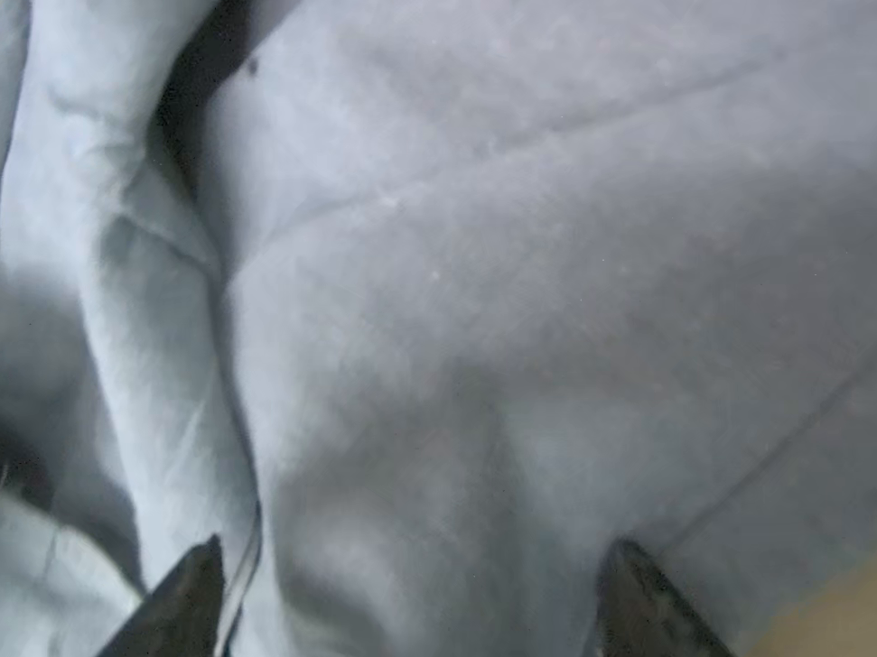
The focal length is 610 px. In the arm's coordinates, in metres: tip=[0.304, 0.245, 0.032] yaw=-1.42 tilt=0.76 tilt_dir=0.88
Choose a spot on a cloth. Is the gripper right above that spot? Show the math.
Cloth: at (618, 122)
Spot straight below the gripper: (438, 564)
Error right in the image: about 0.031 m
Error up in the image: about 0.068 m
Image right, in the arm's axes = (cos(yaw), sin(yaw)) = (cos(-1.42), sin(-1.42)) = (0.150, -0.989)
Image up, in the arm's axes = (-sin(yaw), cos(yaw)) = (0.989, 0.150)
Move = error right * image right + error up * image up = 0.031 * (0.150, -0.989) + 0.068 * (0.989, 0.150) = (0.072, -0.020) m
Target = tip + move = (0.304, 0.245) + (0.072, -0.020) = (0.376, 0.225) m
Distance to move = sqrt(0.072^2 + (-0.020)^2) = 0.075 m
Lined up (within 0.02 m)? 0.075 >= 0.02, so no
